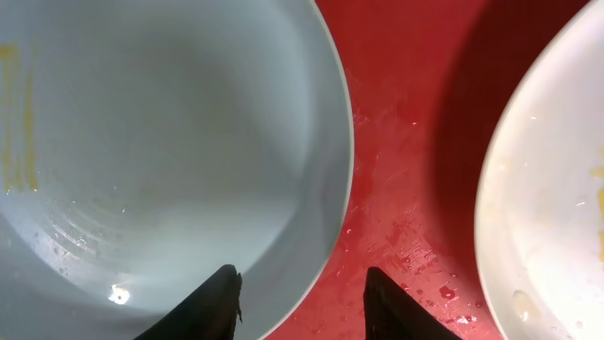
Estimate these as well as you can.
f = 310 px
**Question:** What's the depth of the spot at pixel (394,240) in this frame? Reply in plain English.
**Answer:** The image puts the spot at pixel (394,240) at a depth of 12.9 centimeters.

**Question:** What's the depth of the spot at pixel (144,246) in this frame? Reply in plain English.
**Answer:** The image puts the spot at pixel (144,246) at a depth of 13.6 centimeters.

**Question:** What's the depth of the spot at pixel (413,71) in this frame? Reply in plain English.
**Answer:** The image puts the spot at pixel (413,71) at a depth of 11.9 centimeters.

**Question:** What's the depth of the spot at pixel (568,222) in this frame? Reply in plain English.
**Answer:** The image puts the spot at pixel (568,222) at a depth of 11.7 centimeters.

**Question:** What's the depth of the spot at pixel (434,60) in this frame? Reply in plain English.
**Answer:** The image puts the spot at pixel (434,60) at a depth of 11.8 centimeters.

**Question:** What's the depth of the spot at pixel (75,67) in this frame? Reply in plain English.
**Answer:** The image puts the spot at pixel (75,67) at a depth of 12.7 centimeters.

**Question:** the depth at the spot at pixel (97,31)? Reply in plain English.
**Answer:** The camera sees the spot at pixel (97,31) at a depth of 12.4 centimeters.

**Question:** Calculate the distance from the spot at pixel (394,240) to the spot at pixel (413,71). Reply in plain English.
**Answer:** In the real scene, the spot at pixel (394,240) and the spot at pixel (413,71) are separated by 6.9 centimeters, point to point.

